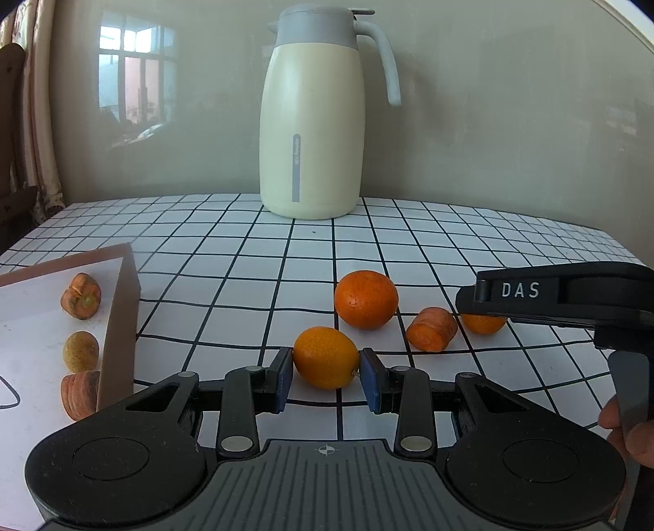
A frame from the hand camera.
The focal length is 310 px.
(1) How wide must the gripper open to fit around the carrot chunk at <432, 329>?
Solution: 2.7 cm
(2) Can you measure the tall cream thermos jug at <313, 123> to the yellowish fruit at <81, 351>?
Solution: 30.2 cm
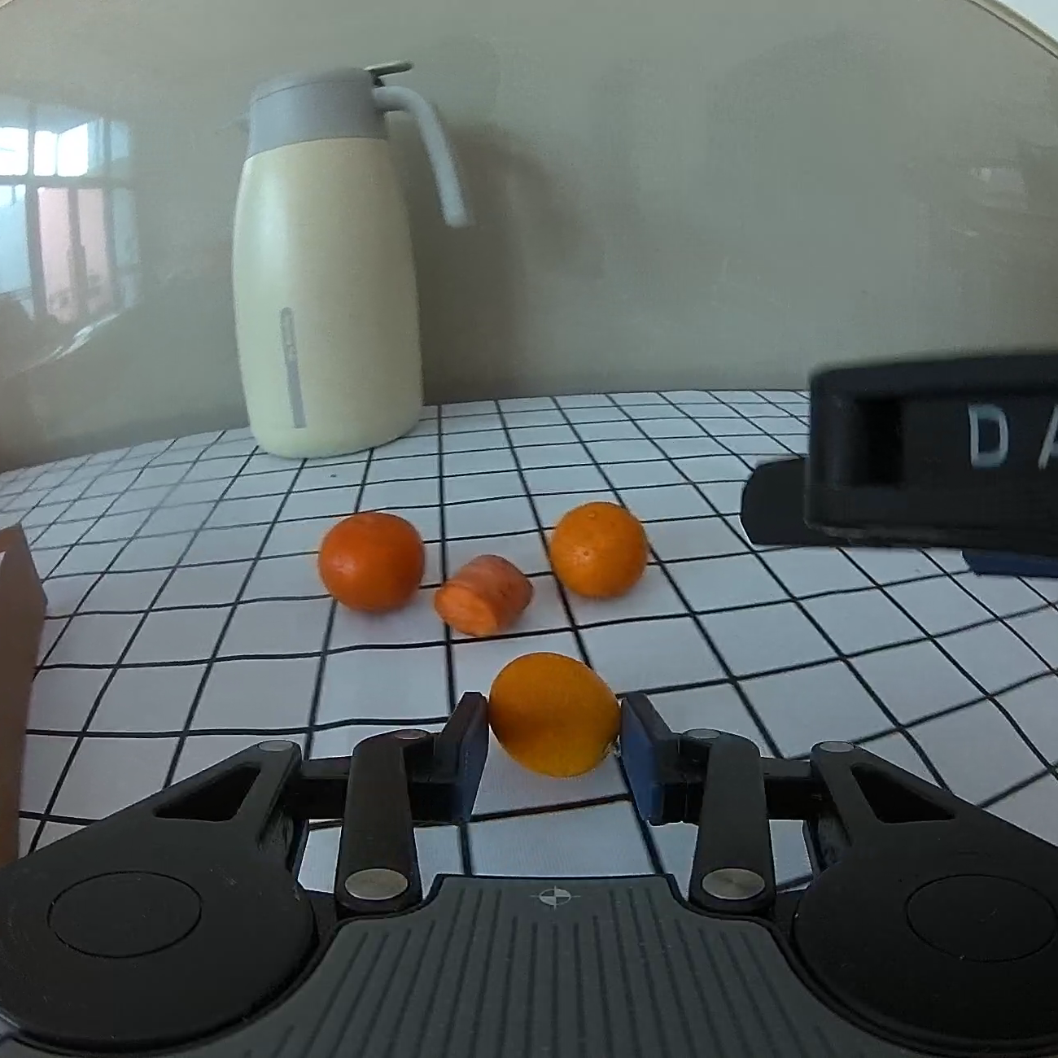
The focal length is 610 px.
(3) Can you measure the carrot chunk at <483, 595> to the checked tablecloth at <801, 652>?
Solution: 11.7 cm
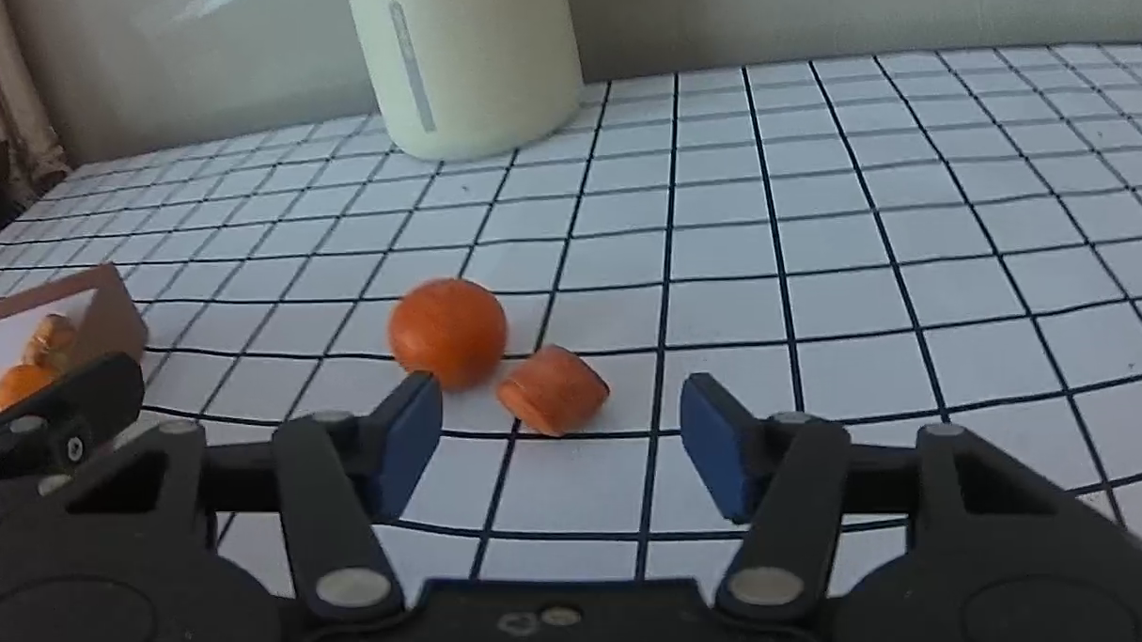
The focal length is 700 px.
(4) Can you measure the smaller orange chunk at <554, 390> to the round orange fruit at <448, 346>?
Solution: 4.4 cm
